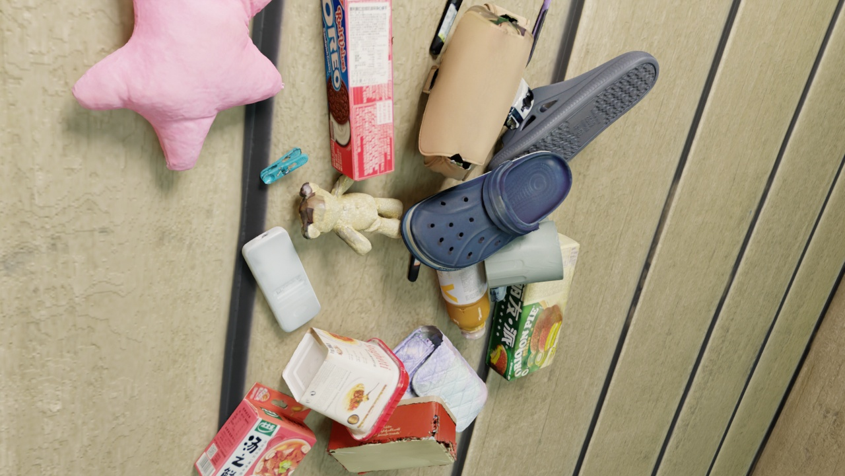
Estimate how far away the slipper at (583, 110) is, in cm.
85.5
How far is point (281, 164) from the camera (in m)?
0.651
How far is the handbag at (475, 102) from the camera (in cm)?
70.4
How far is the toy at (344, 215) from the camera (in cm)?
72.3
